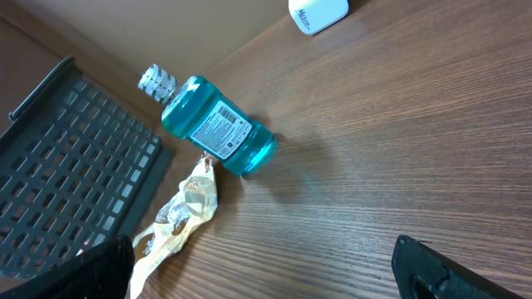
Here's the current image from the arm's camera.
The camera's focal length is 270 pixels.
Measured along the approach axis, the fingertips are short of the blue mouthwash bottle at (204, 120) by 23.1 cm.
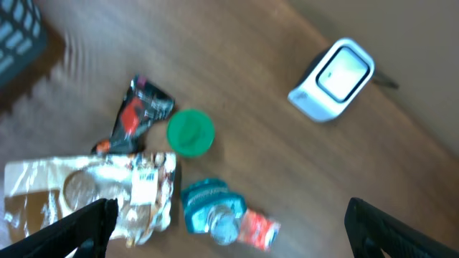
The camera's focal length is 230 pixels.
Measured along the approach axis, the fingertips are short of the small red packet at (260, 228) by 20.5 cm.
